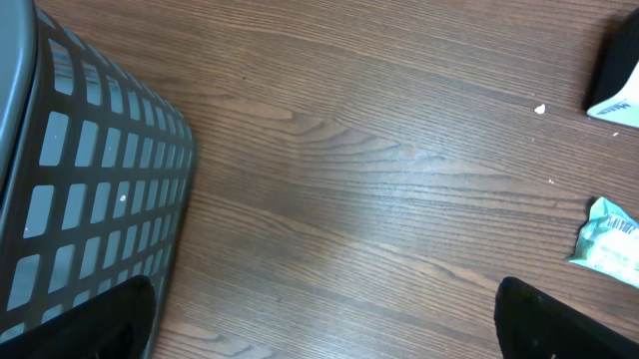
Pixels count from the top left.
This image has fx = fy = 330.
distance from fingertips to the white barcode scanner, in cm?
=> Approximately 39.2 cm.
